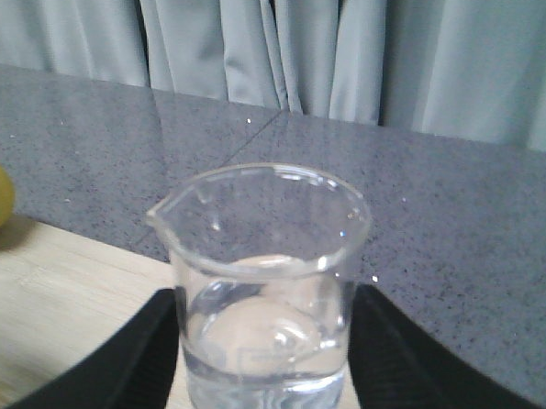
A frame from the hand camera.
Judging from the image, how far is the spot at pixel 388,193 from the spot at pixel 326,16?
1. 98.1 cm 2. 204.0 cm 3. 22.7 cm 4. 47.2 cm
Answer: 3
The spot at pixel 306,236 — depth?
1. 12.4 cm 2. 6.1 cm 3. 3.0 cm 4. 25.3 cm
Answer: 1
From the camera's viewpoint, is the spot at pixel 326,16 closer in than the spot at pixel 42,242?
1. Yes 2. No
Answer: 2
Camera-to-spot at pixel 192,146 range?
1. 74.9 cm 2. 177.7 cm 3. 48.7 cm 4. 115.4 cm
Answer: 3
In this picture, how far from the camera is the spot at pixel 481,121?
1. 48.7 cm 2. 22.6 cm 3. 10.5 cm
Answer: 1
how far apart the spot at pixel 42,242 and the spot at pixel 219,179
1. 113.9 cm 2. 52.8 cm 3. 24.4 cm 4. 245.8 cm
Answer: 3
